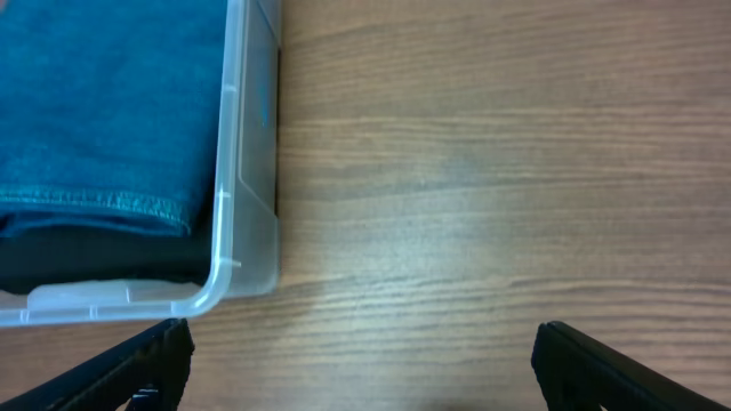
Operator: Would the gripper have to move left or right to meet the container seen at x=115, y=300? Use a full sentence.
Robot: From the hand's current position, the container seen at x=115, y=300 is to the left.
